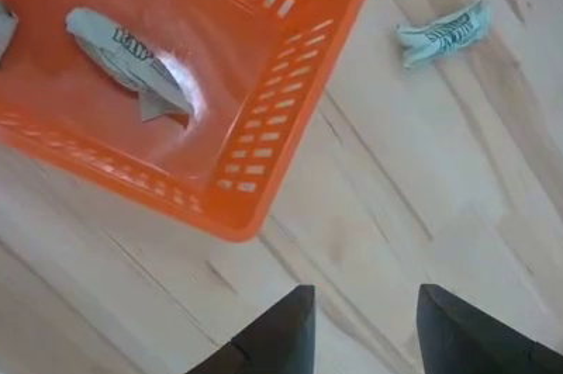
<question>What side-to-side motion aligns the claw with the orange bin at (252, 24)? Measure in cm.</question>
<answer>left by 4.3 centimetres</answer>
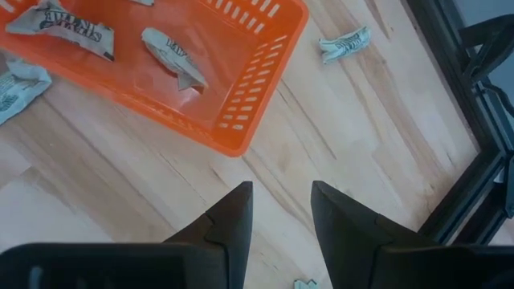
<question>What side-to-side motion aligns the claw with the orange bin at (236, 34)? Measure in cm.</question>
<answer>left by 2.9 centimetres</answer>
